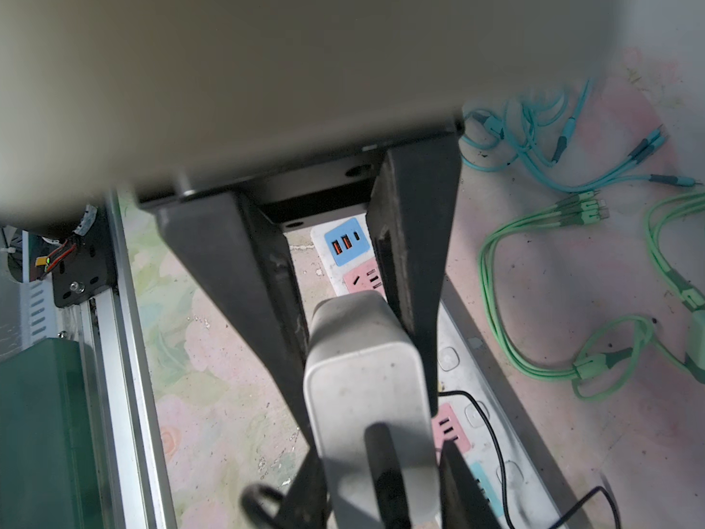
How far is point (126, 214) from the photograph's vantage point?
41.3cm

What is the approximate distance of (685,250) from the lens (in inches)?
9.96

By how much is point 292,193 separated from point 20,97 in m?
0.061

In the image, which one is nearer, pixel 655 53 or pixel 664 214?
pixel 664 214

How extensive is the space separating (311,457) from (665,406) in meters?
0.295

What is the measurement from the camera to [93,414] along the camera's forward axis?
1.129 ft

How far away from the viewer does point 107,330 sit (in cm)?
37.3

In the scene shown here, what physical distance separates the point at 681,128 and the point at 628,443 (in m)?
0.270

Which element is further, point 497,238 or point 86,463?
point 86,463

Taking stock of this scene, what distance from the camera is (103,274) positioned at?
38.2cm

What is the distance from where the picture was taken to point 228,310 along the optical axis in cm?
8.4

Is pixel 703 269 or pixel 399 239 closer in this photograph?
pixel 399 239

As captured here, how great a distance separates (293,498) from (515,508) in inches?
8.52

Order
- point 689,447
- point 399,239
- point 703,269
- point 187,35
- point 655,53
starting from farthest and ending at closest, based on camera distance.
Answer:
point 655,53
point 703,269
point 689,447
point 399,239
point 187,35

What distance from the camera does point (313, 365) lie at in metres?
0.084

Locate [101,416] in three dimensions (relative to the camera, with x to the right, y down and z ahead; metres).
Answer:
(-0.250, 0.143, 0.345)

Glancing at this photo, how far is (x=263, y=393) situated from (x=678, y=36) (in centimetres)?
52.6

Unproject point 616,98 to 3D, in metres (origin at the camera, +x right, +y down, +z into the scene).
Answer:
(0.262, -0.154, 0.303)

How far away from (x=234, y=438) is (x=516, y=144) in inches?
14.54

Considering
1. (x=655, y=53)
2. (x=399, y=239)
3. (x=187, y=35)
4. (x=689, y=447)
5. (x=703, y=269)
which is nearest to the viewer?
(x=187, y=35)

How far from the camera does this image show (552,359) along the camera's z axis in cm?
25.7

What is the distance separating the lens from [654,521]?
213mm

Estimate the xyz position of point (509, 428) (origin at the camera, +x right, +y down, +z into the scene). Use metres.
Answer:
(0.115, 0.112, 0.226)
